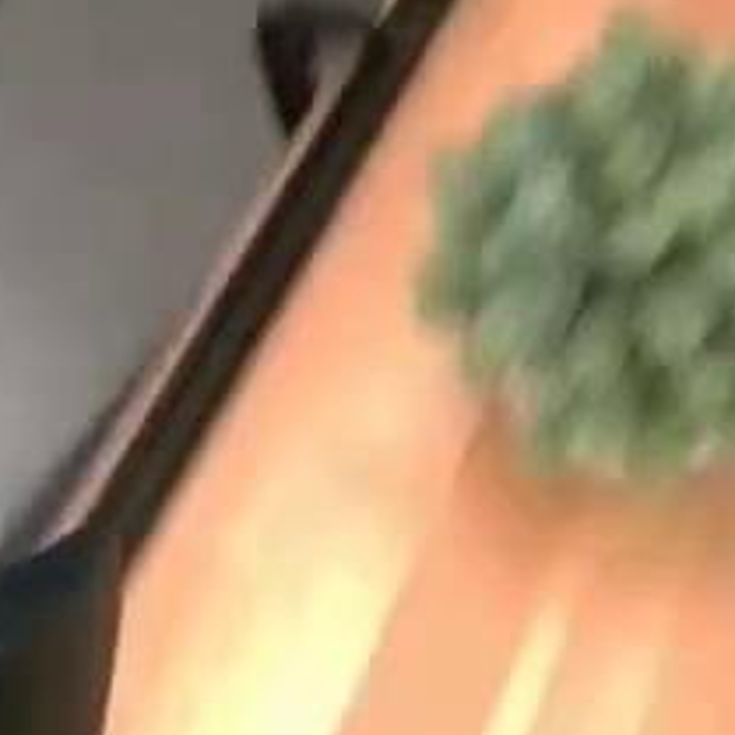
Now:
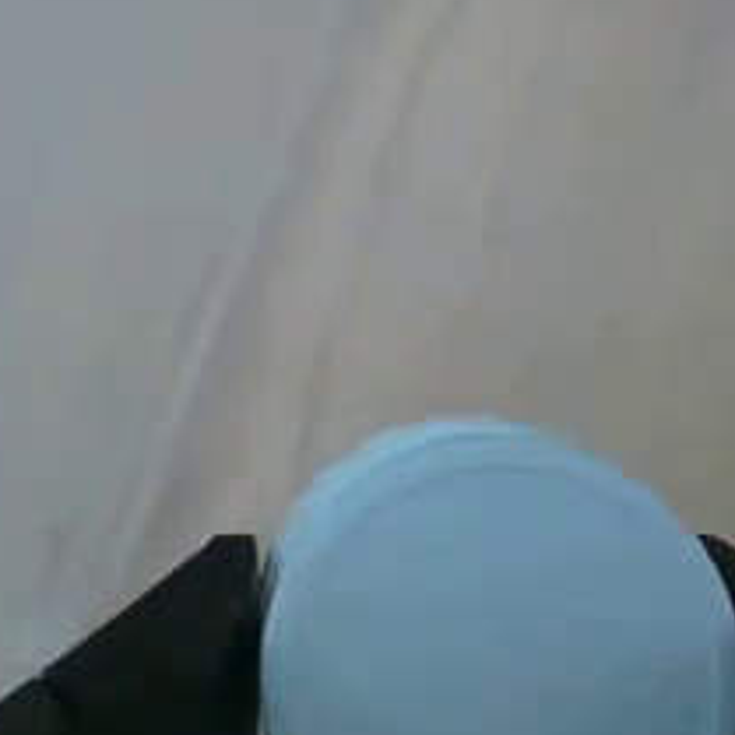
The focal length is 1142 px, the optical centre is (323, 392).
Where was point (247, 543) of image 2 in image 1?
on the gripper
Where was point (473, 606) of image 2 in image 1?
out of view
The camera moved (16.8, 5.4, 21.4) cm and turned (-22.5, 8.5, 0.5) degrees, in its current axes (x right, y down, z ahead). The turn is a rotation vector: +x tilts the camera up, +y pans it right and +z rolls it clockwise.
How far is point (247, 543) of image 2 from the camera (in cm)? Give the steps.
In image 1: it moves with the camera, so can't triangulate
Depth by eye ≈ 10.7 cm
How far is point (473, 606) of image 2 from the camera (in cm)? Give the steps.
In image 1: out of view, so can't triangulate
Depth by eye ≈ 8.6 cm
